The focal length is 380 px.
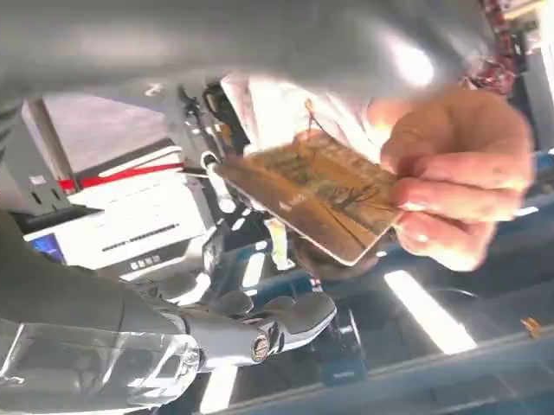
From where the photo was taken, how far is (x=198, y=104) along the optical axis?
2.16 m

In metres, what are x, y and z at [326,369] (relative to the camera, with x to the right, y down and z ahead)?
(0.270, 0.895, 2.080)

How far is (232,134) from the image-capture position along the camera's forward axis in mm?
2253

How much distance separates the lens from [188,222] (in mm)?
5975

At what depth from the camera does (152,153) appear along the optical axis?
5315 mm

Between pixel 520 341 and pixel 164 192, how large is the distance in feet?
16.59

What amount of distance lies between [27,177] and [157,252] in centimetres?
497.5

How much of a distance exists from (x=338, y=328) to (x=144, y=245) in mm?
4515

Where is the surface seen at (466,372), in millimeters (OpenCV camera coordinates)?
(1053, 925, 2172)

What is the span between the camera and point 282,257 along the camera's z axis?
2.11 m

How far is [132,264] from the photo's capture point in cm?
588.2

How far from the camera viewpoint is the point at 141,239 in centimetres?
592.5

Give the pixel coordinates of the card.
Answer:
[313, 200]

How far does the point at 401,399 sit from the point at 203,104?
6.790 ft

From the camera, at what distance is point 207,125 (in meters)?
2.16
